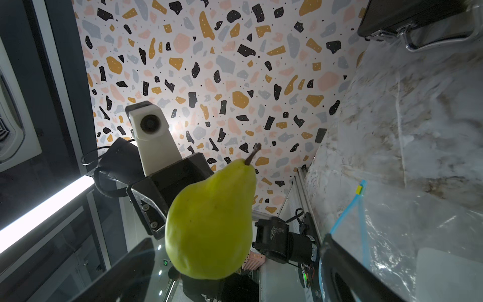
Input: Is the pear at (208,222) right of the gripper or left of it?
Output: Left, as far as I can tell.
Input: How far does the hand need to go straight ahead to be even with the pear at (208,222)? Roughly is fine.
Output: Looks like 13 mm.
